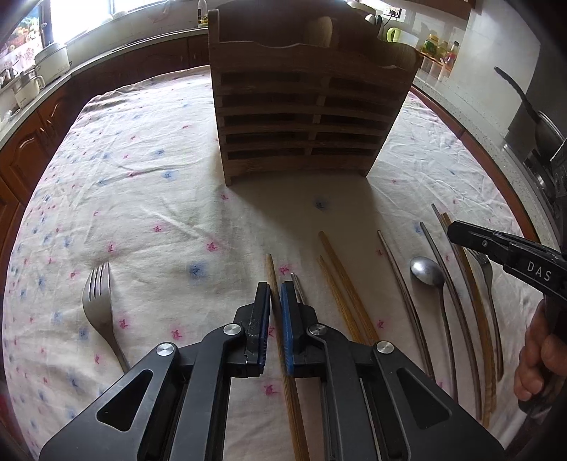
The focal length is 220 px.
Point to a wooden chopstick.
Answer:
[272, 277]

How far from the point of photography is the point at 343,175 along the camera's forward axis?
19.9cm

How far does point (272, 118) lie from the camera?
0.443 ft

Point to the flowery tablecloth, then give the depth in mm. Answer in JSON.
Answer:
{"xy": [149, 184], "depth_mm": 173}

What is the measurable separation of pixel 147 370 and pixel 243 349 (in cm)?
3.4

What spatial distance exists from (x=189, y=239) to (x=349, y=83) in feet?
0.513

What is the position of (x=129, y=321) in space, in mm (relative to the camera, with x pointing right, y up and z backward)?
(-95, -58, -113)

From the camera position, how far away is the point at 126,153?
7.74 inches

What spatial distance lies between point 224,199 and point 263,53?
0.369ft

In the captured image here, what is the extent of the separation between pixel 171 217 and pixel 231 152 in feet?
0.222

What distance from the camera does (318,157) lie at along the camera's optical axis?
176mm

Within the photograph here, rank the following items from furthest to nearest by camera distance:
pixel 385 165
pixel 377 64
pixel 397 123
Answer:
1. pixel 397 123
2. pixel 385 165
3. pixel 377 64

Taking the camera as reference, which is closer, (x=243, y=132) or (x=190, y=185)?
(x=243, y=132)

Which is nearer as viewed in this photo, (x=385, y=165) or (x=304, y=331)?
(x=304, y=331)

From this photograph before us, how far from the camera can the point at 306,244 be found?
6.12 inches

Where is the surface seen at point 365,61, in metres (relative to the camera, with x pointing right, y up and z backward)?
(0.061, 0.112, -0.101)

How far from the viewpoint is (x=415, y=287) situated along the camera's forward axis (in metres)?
0.143

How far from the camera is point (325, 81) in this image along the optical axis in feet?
0.374

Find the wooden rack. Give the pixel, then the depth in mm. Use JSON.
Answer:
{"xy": [305, 117], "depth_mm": 138}

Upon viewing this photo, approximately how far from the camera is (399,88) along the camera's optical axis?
11.8 cm
